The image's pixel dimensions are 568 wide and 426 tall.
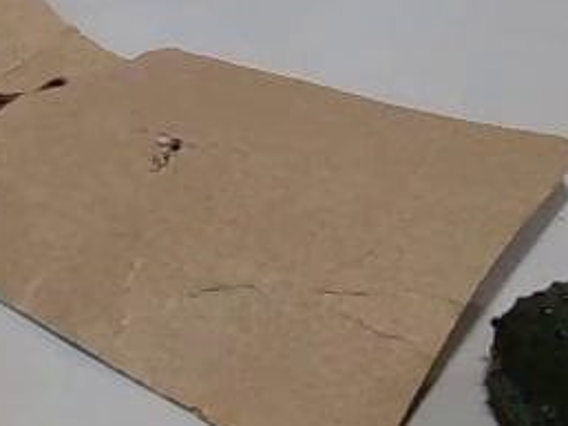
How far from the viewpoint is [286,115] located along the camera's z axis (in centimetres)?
14.5

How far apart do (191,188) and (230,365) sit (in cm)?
3.3

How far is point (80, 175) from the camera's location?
5.31 inches

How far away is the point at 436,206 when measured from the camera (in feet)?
0.41

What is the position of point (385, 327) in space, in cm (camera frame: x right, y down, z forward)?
(1.2, 1.4, 11.1)

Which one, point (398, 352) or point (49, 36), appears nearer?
point (398, 352)

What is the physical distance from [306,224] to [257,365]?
2.4cm

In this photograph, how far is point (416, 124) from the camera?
141mm

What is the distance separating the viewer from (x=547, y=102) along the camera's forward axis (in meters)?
0.15

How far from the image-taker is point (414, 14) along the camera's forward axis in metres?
0.17

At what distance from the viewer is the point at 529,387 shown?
0.10 metres

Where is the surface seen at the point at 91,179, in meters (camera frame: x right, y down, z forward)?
(-0.029, -0.005, 0.134)

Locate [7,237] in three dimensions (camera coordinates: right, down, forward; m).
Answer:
(-0.040, 0.003, 0.126)

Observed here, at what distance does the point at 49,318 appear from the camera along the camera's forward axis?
4.55 inches

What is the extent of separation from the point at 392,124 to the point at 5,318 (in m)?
0.07

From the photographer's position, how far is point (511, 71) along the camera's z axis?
15.9cm

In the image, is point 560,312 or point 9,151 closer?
point 560,312

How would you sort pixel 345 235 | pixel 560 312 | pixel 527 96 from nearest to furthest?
pixel 560 312 → pixel 345 235 → pixel 527 96

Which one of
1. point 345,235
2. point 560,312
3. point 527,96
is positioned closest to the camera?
point 560,312

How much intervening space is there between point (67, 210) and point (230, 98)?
0.118 ft

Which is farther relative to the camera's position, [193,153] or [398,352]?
[193,153]

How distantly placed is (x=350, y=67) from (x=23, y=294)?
0.07 meters
